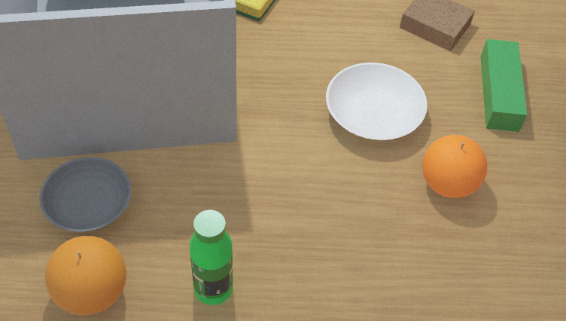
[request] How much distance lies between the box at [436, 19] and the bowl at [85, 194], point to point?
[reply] roughly 52.7 cm
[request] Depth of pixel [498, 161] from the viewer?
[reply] roughly 96.3 cm
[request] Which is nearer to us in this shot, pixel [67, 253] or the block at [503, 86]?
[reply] pixel [67, 253]
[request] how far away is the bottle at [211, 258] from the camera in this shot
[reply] roughly 75.4 cm
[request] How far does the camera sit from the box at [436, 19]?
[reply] roughly 107.1 cm
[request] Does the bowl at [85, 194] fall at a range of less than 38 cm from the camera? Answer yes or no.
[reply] no
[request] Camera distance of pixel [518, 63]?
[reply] roughly 101.8 cm
